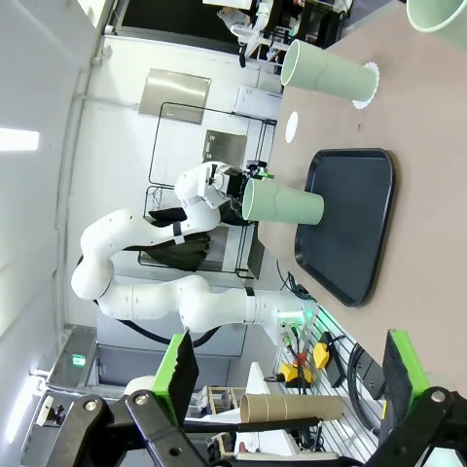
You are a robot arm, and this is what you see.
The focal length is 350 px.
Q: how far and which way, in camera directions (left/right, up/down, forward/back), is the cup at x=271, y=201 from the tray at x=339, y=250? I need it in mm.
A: left by 127mm, up by 95mm and forward by 31mm
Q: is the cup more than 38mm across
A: yes
